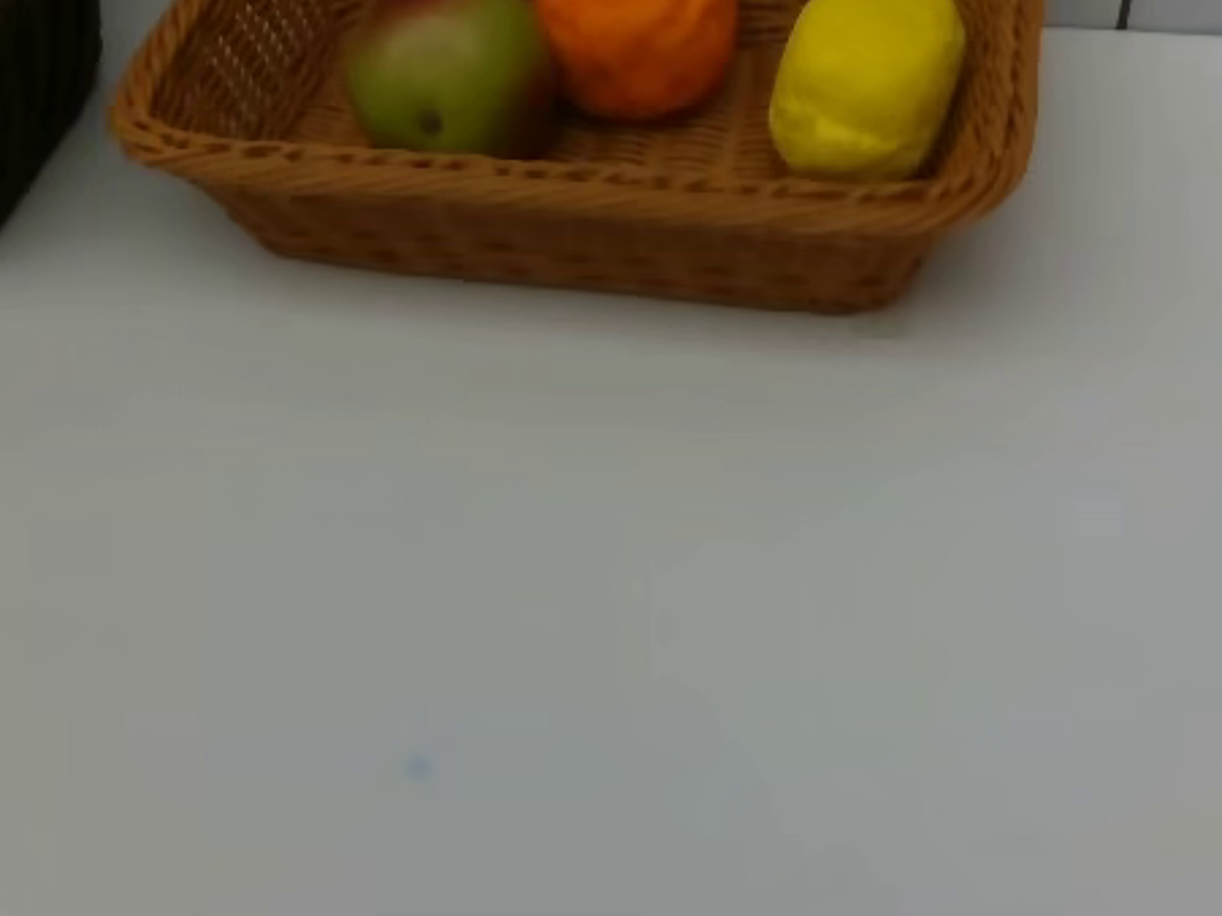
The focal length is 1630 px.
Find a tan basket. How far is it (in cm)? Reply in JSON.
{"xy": [686, 210], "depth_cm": 48.7}
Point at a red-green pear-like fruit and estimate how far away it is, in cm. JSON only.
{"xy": [451, 69], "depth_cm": 54.7}
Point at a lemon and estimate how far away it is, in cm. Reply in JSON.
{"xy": [865, 82], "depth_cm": 52.6}
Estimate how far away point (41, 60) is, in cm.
59.7
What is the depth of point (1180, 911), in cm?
39.7
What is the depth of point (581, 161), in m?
0.594
